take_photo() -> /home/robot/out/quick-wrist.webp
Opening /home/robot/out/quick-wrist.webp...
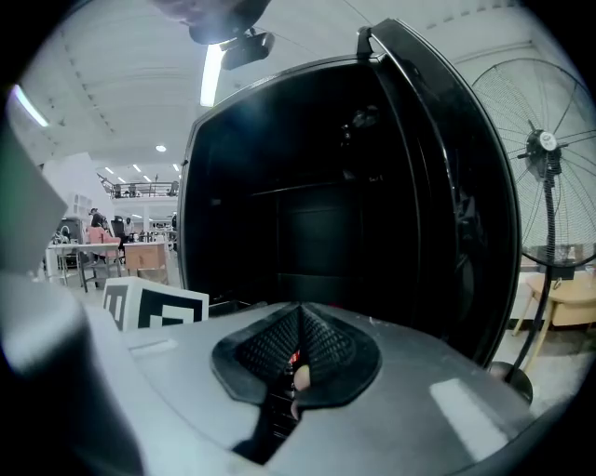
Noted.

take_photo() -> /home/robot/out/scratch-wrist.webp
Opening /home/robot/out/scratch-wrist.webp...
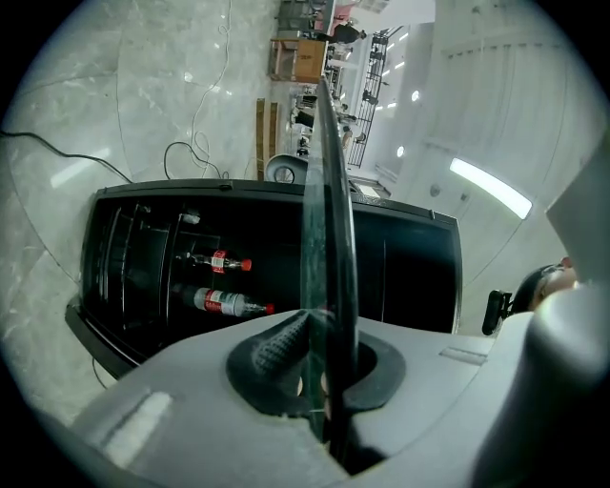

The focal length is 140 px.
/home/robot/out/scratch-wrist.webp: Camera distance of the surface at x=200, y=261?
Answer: 12.0 inches
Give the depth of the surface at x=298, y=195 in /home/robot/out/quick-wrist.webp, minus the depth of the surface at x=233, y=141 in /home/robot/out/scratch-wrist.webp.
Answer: -23.3 inches
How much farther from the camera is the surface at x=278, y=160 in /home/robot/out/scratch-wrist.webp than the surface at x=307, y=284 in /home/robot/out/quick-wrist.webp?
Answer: 18.6 inches
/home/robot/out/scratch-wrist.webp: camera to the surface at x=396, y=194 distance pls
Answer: 104.6 inches
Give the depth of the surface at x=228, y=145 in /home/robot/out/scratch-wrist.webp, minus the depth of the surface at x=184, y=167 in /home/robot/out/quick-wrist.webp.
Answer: 31.3 inches
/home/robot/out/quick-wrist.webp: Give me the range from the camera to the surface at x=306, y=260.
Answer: 17.7 inches
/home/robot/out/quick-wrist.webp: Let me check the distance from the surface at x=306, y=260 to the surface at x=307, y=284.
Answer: 3.1 inches
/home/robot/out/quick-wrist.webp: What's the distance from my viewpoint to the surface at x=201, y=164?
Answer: 8.4 inches
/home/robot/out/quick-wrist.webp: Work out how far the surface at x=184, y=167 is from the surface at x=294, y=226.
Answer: 13.4 inches
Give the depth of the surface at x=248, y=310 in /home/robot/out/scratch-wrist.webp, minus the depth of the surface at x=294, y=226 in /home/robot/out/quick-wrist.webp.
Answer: -5.0 inches
